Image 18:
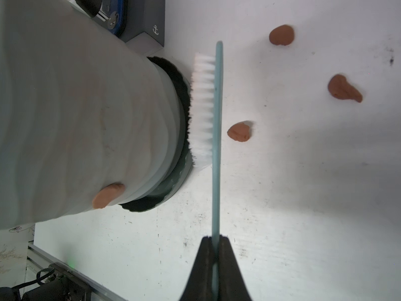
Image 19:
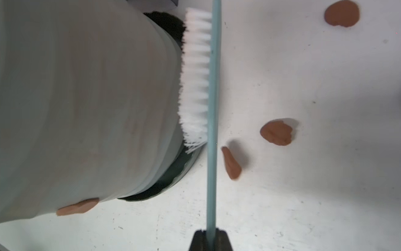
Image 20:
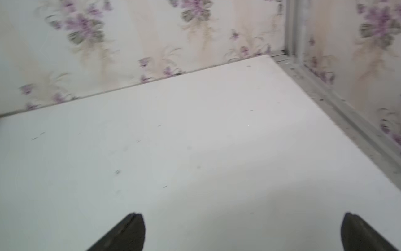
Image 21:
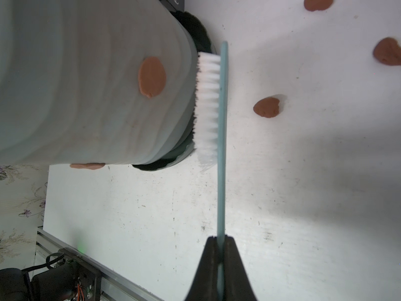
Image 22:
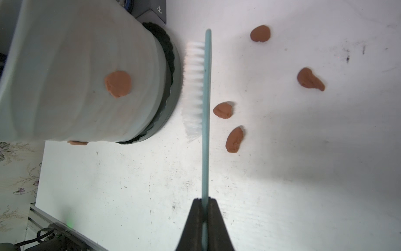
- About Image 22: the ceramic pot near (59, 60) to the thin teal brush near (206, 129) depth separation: 3.1 cm
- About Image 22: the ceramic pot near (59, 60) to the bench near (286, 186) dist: 24.8 cm
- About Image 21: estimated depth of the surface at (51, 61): 10.6 cm
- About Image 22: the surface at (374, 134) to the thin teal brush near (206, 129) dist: 16.0 cm
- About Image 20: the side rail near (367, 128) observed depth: 31.1 cm
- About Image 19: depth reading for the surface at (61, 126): 11.2 cm
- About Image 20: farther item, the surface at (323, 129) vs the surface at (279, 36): The surface at (279, 36)
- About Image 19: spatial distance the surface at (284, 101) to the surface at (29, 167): 18.7 cm
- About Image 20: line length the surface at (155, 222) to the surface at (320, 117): 24.8 cm
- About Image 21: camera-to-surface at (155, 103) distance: 17.9 cm
